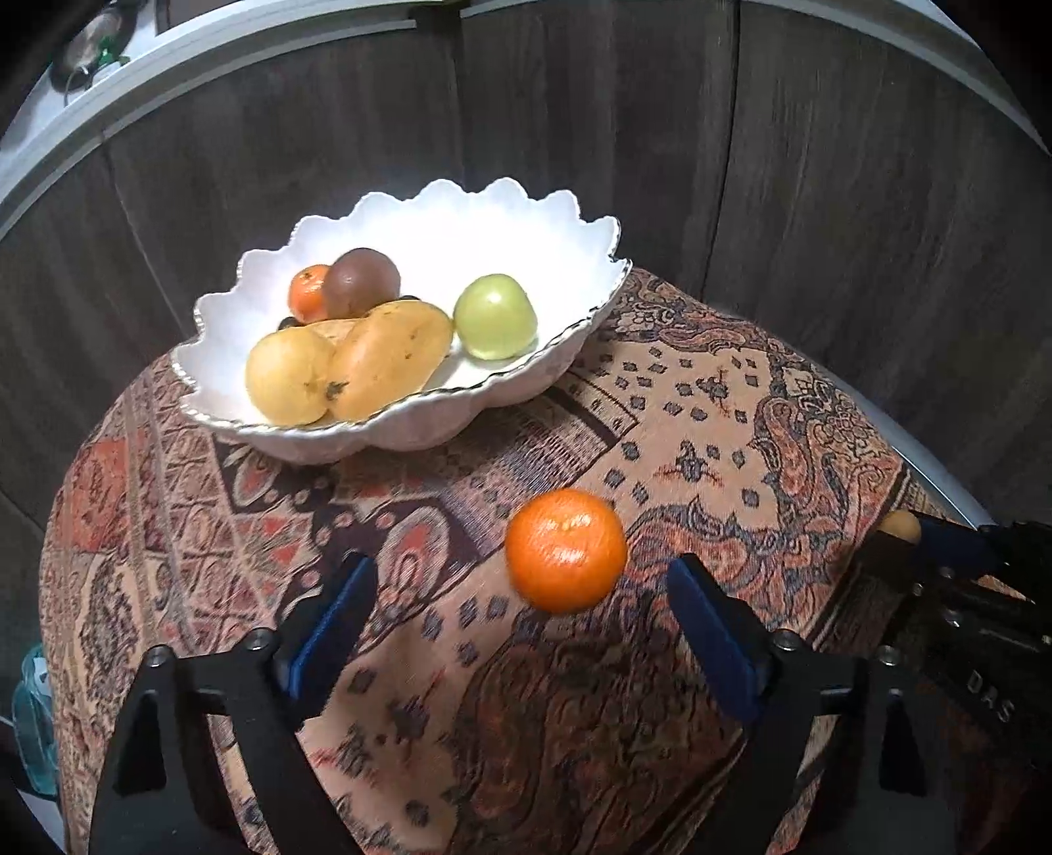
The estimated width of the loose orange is 4.3 centimetres.
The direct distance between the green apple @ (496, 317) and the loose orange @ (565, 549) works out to 12.5 centimetres.
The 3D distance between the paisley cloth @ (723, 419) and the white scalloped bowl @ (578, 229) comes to 15.3 centimetres.
